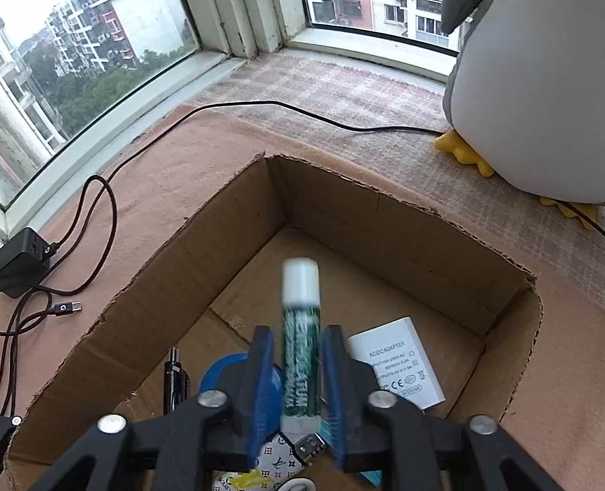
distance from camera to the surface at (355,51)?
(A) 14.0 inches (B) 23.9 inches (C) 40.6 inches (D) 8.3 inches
A
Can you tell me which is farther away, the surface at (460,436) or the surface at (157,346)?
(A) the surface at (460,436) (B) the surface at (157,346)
B
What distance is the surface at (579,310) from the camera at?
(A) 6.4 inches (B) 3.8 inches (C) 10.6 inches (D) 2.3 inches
A
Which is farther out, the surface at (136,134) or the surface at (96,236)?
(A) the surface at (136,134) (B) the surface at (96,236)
A
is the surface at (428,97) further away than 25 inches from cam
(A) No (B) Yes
A
